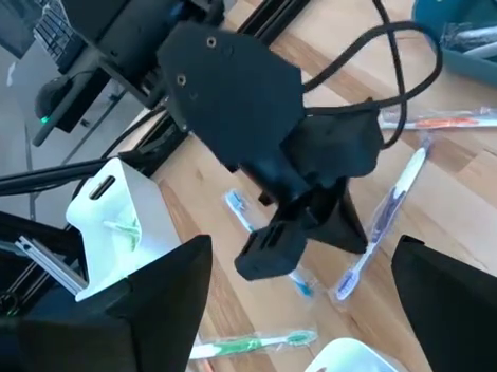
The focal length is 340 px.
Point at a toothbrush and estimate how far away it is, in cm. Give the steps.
Pixel: (389, 206)
Edges: (339, 301), (424, 140)
Span in pixels = √((424 − 339)² + (301 − 140)²) = 182 px
True span ≈ 19.0 cm
Depth = focal length × true span / span in pixels = 340 × 19.0 / 182 = 35.5 cm
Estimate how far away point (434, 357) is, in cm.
8.4
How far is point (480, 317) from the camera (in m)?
0.068
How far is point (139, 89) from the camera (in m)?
0.221
